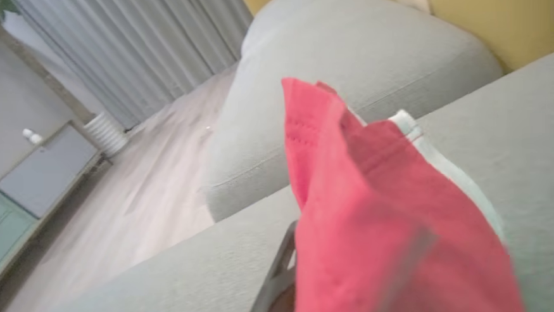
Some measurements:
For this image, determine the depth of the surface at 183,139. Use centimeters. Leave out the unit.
231
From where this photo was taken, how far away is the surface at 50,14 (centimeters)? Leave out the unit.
347
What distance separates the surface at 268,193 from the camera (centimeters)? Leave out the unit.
54
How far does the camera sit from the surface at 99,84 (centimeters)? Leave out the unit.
382
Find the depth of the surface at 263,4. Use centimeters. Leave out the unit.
267
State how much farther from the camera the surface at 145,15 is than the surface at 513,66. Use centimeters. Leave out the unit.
302
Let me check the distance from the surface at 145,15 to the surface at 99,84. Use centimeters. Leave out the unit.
97
